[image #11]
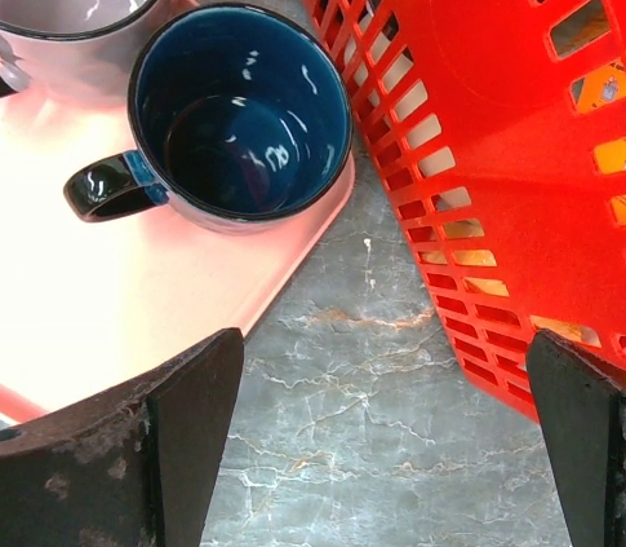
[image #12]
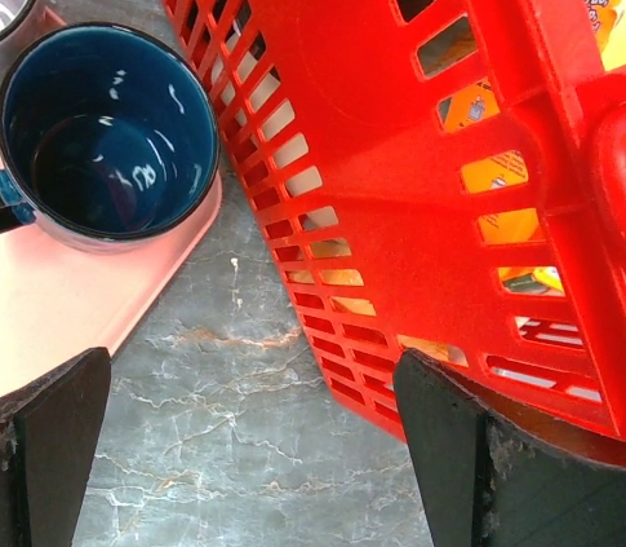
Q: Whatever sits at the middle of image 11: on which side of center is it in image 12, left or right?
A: Left.
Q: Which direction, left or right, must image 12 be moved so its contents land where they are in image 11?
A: Right.
